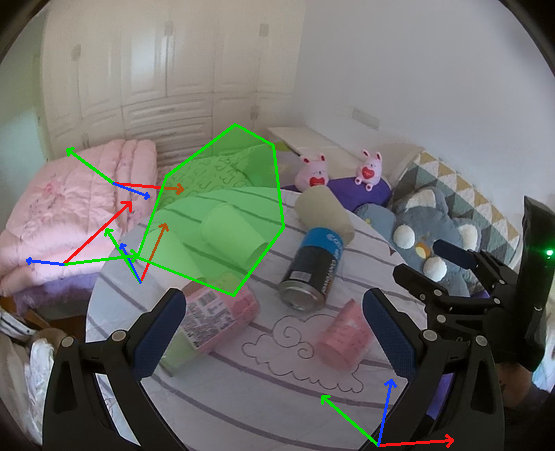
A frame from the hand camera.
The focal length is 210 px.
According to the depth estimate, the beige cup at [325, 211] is 1 foot from the camera.
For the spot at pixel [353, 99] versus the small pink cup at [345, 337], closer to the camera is the small pink cup at [345, 337].
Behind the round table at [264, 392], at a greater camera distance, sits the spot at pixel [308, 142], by 4 feet.
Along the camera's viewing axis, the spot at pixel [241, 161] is 5 feet out.
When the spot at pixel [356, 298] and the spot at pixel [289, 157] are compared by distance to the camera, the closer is the spot at pixel [356, 298].
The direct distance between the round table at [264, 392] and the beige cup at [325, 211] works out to 1 foot.
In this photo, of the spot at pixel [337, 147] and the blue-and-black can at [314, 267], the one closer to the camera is the blue-and-black can at [314, 267].
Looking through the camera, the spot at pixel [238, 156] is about 5 feet away.
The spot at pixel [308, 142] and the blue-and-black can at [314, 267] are 5 feet apart.
